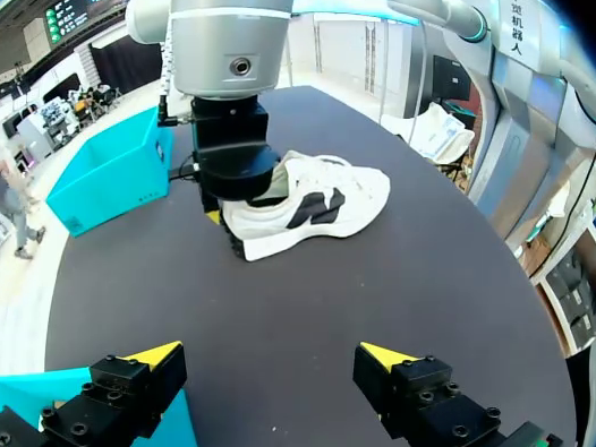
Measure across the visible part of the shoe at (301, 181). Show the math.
Actual size ~ 13.1 cm
Endpoints: (294, 152), (315, 236)
Size in pixels = sqrt((315 - 294)**2 + (236 - 152)**2) = 87 px
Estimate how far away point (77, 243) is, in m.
0.456
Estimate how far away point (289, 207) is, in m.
0.313
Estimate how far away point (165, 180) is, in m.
0.513
